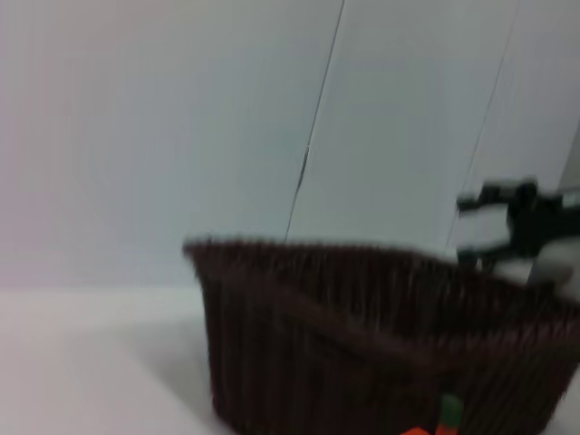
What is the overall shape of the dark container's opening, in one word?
Rectangular

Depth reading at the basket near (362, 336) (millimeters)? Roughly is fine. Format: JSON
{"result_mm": 338}

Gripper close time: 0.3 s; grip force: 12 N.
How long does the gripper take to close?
The gripper takes 0.3 s to close.

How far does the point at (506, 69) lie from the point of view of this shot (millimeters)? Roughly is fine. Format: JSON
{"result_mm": 968}

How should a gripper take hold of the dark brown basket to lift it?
Grip it by the rim

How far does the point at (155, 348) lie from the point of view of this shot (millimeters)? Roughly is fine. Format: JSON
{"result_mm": 580}

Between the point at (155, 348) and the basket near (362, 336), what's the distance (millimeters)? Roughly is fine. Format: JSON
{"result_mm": 309}

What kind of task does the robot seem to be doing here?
Moving items into or out of a container

